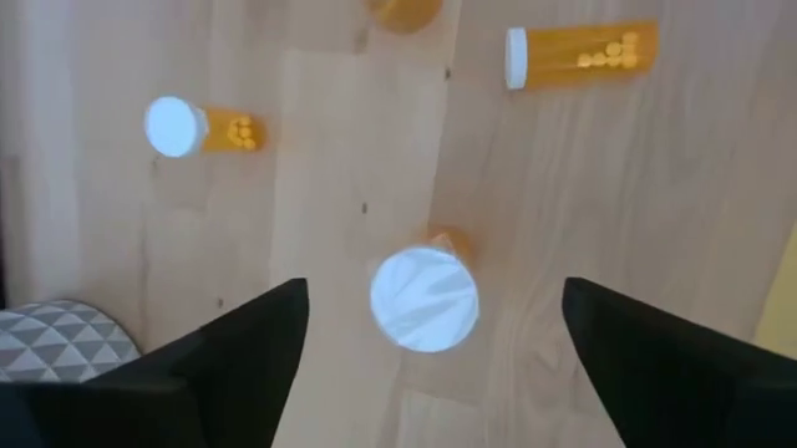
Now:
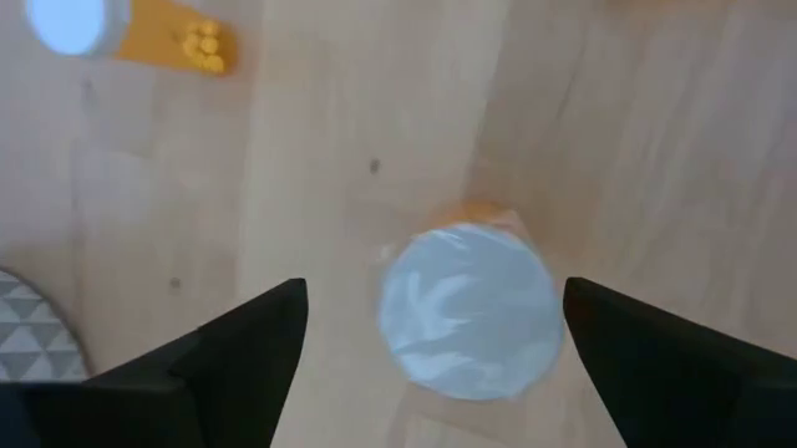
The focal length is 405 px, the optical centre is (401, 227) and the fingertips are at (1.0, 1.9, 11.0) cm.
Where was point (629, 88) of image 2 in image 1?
[529, 145]
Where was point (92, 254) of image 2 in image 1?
[154, 286]
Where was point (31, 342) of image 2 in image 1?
[112, 355]
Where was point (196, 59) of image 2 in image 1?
[236, 142]
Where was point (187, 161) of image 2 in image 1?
[229, 212]
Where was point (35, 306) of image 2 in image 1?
[112, 328]
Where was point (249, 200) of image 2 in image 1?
[274, 239]
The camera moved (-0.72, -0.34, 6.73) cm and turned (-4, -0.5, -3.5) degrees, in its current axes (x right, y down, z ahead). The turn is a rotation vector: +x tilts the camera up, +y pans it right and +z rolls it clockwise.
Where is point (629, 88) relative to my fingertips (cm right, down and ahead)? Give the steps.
In image 1: (529, 145)
Lens distortion: small
Without the rotation = (529, 145) rotated by (4, 0.5, 3.5) degrees = (541, 123)
Disparity in x = 541 - 629 = -88 px
Pixels from centre = 541 - 401 = 140 px
Depth = (focal length * move right - pixels from centre * move ahead) / disparity = (405 * (-0.72) - 140 * 6.73) / (-88) = (-291.6 - 942.2) / (-88) = -1233.8 / (-88) = 14.0 cm
Right of the camera: about 8.0 cm
Down from the camera: about -4.9 cm
Offset = (right, down, depth) - fingertips = (8.0, -4.9, 14.0) - (1.0, 1.9, 11.0) = (7.0, -6.8, 3.0) cm
Between the fingers? no
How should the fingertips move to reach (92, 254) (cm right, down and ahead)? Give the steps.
In image 1: (154, 286)
Lens distortion: small
Without the rotation = (154, 286) rotated by (4, 0.5, 3.5) degrees = (158, 242)
Disparity in x = 158 - 92 = 66 px
Pixels from centre = 158 - 401 = -243 px
Depth = (focal length * move right - pixels from centre * move ahead) / disparity = (405 * (-0.72) - (-243) * 6.73) / 66 = (-291.6 - (-1635.39)) / 66 = 1343.79 / 66 = 20.4 cm
Right of the camera: about -15.8 cm
Down from the camera: about 1.4 cm
Offset = (right, down, depth) - fingertips = (-15.8, 1.4, 20.4) - (1.0, 1.9, 11.0) = (-16.8, -0.5, 9.4) cm
Between the fingers? no
